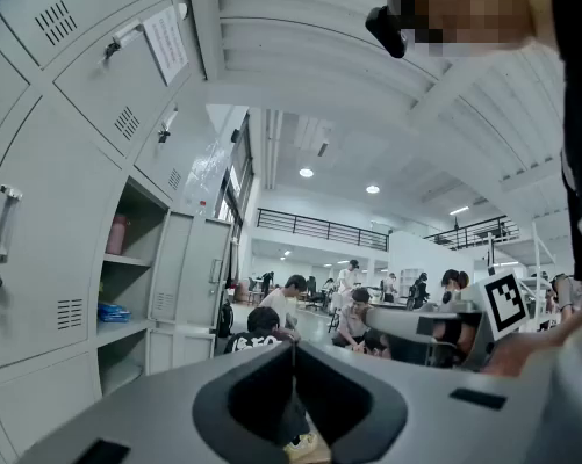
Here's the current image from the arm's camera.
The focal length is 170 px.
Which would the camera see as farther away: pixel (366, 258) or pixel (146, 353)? Pixel (366, 258)
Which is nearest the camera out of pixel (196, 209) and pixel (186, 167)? Pixel (186, 167)
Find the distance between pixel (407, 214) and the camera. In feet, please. 21.4 feet
